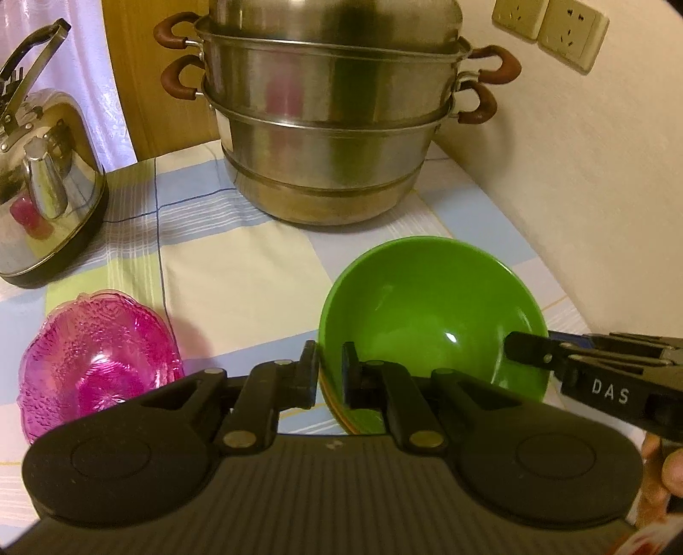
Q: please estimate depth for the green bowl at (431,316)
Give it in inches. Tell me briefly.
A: Depth: 8.7 inches.
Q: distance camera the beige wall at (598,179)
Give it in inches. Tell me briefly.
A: It's 10.3 inches away.
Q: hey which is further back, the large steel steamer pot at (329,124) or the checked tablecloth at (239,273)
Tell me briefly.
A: The checked tablecloth is more distant.
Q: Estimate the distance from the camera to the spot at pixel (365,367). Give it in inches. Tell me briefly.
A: The camera is 4.2 inches from the spot at pixel (365,367).
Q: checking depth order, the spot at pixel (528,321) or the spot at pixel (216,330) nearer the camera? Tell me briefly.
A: The spot at pixel (528,321), by the look of it.
